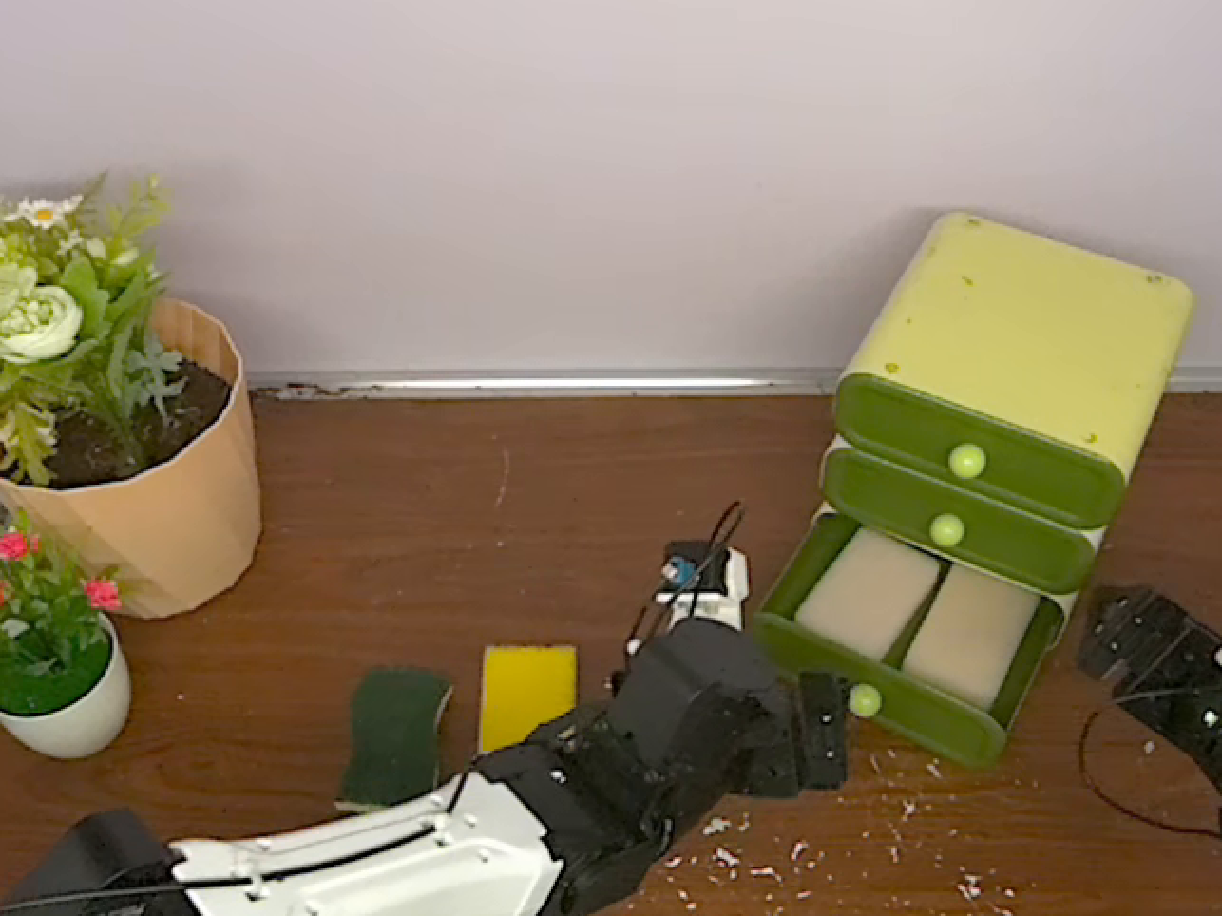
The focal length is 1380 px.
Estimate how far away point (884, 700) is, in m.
0.98
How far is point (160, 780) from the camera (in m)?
0.99
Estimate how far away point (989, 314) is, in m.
0.99
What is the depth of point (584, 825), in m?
0.64
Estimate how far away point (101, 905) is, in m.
0.48
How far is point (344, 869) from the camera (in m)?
0.54
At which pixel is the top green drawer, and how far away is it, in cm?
(949, 439), 92.5 cm
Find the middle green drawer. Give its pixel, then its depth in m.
(886, 493), 0.974 m
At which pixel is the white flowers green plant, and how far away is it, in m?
(35, 325), 0.843 m
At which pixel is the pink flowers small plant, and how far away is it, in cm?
(40, 633), 95.5 cm
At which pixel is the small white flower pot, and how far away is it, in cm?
(88, 725), 94.9 cm
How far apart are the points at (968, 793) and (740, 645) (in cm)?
37.0
